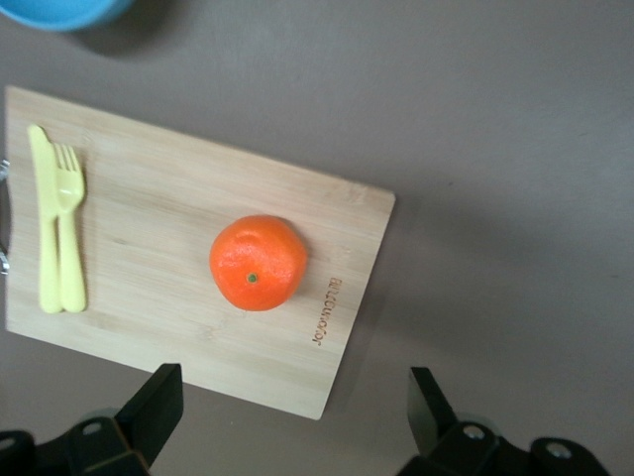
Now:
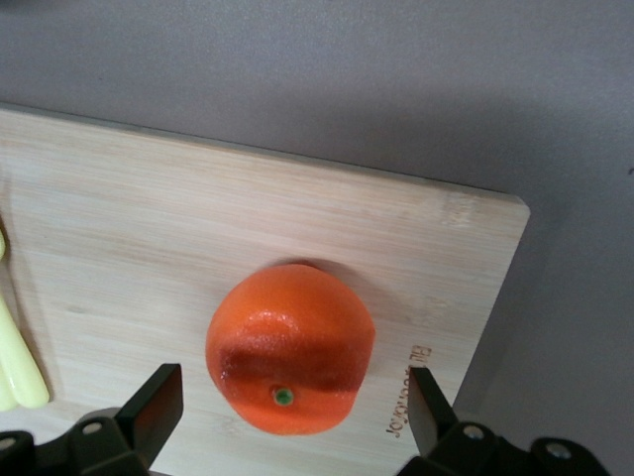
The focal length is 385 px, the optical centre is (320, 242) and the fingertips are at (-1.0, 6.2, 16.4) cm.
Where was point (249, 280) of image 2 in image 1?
[238, 221]
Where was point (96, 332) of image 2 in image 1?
[129, 258]
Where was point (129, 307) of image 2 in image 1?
[156, 242]
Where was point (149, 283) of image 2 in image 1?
[172, 226]
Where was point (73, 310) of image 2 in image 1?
[118, 242]
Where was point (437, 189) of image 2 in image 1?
[346, 181]
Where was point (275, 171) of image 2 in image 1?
[259, 163]
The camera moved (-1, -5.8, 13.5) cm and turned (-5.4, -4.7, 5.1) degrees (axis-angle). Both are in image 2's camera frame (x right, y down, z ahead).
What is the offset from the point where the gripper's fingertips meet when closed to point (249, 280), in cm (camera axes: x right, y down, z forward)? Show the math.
Match in image 1: (238, 221)
Lens distortion: small
Corrected for the turn = (238, 221) rotated by (5.4, 4.7, -5.1) degrees = (267, 191)
Parallax in y = 191 − 280 = -89 px
Pixels from centre = 191 − 242 = -51 px
Depth = (focal length × move down − pixels from centre × move ahead) / parallax = (385 × (-5.8) − (-51) × 13.5) / (-89) = (-2233 − (-688.5)) / (-89) = -1544.5 / (-89) = 17.4 cm
Right of the camera = (x − centre x) × depth / focal length = (249 − 320) × 17.4 / 385 = -3.2 cm
Down from the camera = (y − centre y) × depth / focal length = (280 − 242) × 17.4 / 385 = 1.7 cm
From the fingertips = (right, down, depth) − fingertips = (-3.2, 1.7, 17.4) − (-1.0, 6.2, 16.4) = (-2.2, -4.5, 1.0) cm
Would closing now pinch that exact spot? no
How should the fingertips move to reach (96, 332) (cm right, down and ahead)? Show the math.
Match in image 1: (129, 258)
Lens distortion: small
Corrected for the turn = (129, 258) rotated by (5.4, 4.7, -5.1) degrees = (168, 237)
Parallax in y = 237 − 332 = -95 px
Pixels from centre = 237 − 242 = -5 px
Depth = (focal length × move down − pixels from centre × move ahead) / parallax = (385 × (-5.8) − (-5) × 13.5) / (-95) = (-2233 − (-67.5)) / (-95) = -2165.5 / (-95) = 22.8 cm
Right of the camera = (x − centre x) × depth / focal length = (96 − 320) × 22.8 / 385 = -13.3 cm
Down from the camera = (y − centre y) × depth / focal length = (332 − 242) × 22.8 / 385 = 5.3 cm
From the fingertips = (right, down, depth) − fingertips = (-13.3, 5.3, 22.8) − (-1.0, 6.2, 16.4) = (-12.3, -0.9, 6.4) cm
Would closing now pinch that exact spot? no
